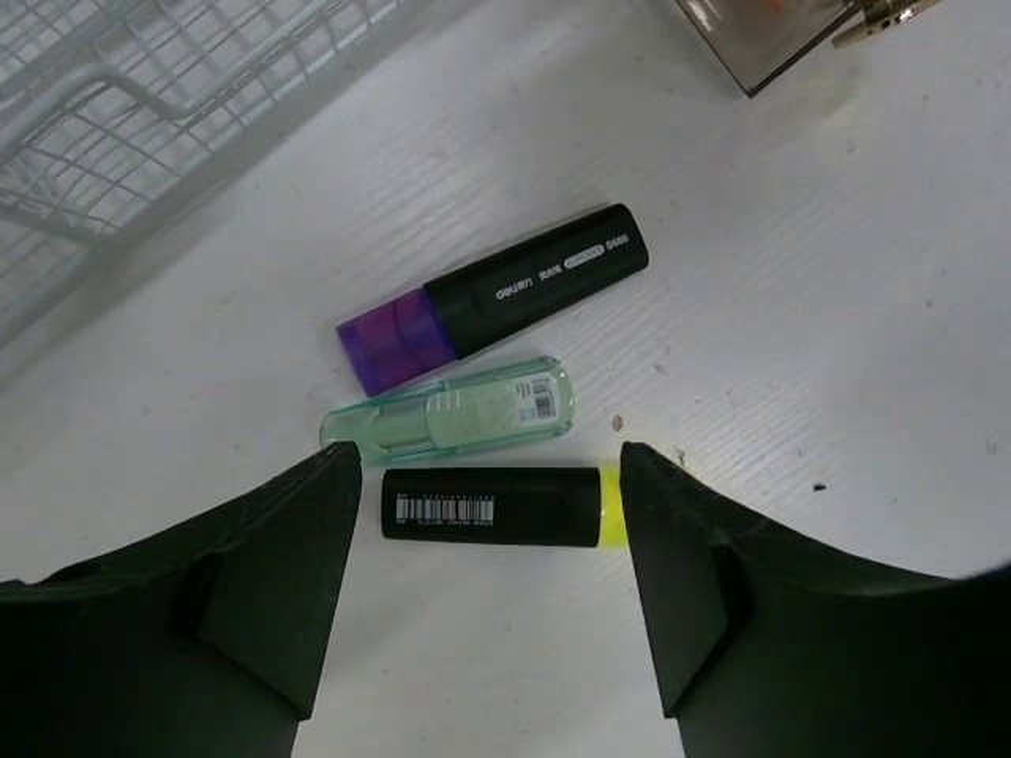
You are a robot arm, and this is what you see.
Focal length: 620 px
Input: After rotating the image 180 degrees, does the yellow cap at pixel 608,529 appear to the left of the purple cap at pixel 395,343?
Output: Yes
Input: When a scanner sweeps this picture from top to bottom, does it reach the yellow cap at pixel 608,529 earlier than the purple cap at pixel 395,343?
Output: No
